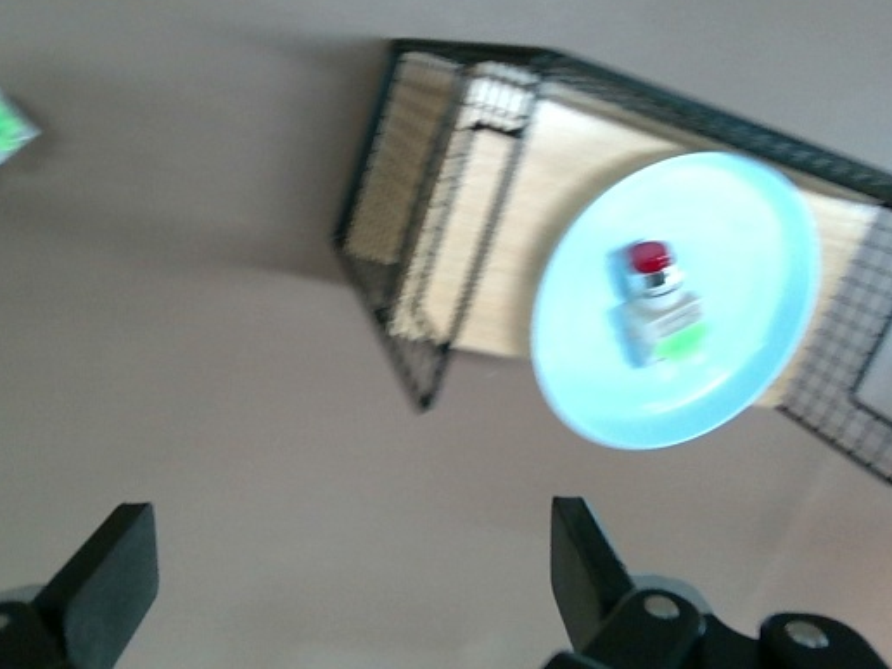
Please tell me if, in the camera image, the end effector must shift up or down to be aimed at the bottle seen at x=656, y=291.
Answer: up
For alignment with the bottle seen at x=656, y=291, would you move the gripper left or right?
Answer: right
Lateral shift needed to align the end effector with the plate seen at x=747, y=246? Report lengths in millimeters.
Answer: right by 220
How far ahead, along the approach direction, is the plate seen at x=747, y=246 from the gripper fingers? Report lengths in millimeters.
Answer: 244
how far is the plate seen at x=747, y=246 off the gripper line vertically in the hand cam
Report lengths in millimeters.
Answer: up by 50
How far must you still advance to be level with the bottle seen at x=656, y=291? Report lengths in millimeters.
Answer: 204
